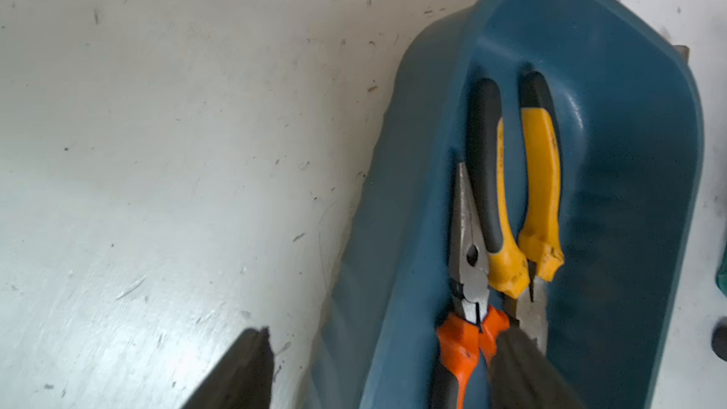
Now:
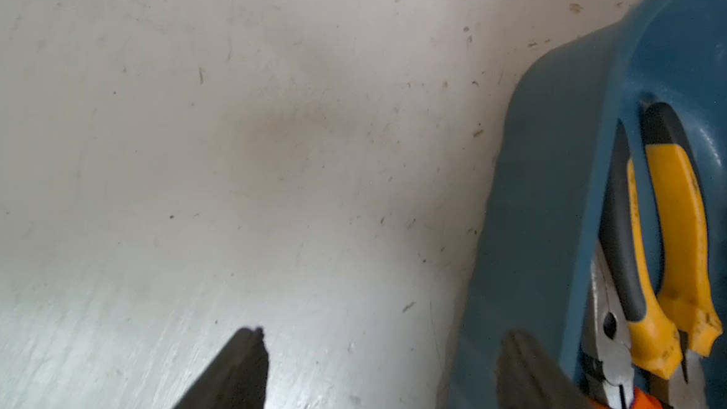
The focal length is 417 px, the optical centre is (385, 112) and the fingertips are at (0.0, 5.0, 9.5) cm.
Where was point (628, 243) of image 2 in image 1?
[492, 189]
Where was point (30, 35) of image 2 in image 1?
out of view
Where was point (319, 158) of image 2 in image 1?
[217, 102]
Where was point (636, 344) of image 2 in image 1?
[493, 271]
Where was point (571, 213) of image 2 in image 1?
[424, 165]
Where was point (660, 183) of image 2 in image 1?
[529, 140]
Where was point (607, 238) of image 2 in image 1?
[477, 184]
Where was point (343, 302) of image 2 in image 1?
[237, 231]
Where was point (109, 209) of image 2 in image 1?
out of view
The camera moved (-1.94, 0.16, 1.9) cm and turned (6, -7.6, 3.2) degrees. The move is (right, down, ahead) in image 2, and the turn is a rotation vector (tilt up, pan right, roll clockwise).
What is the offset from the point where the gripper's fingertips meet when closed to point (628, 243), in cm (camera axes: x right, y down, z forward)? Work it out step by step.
Same point in image 1: (492, 189)
Lens distortion: small
Corrected for the turn = (492, 189) rotated by (-6, 7.6, -3.2) degrees = (563, 232)
Shift in x = 563 - 628 = -65 px
Pixels from centre = 563 - 385 = 178 px
Depth = (focal length × move right - pixels from centre × move ahead) / shift = (417 × (-1.94) - 178 × 1.9) / (-65) = (-808.98 - 338.2) / (-65) = -1147.18 / (-65) = 17.6 cm
Right of the camera ≈ 10.2 cm
Down from the camera ≈ 5.2 cm
From the fingertips = (right, down, depth) - fingertips = (10.2, 5.2, 17.6) - (0.0, 5.0, 9.5) = (10.2, 0.2, 8.1) cm
Between the fingers? no
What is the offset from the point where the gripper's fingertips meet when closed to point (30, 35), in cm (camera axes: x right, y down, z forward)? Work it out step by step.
Same point in image 1: out of view, so can't triangulate
Estimated depth ≈ 12.3 cm
Right of the camera ≈ -10.5 cm
Down from the camera ≈ -2.1 cm
From the fingertips = (right, down, depth) - fingertips = (-10.5, -2.1, 12.3) - (0.0, 5.0, 9.5) = (-10.5, -7.1, 2.8) cm
Between the fingers? no
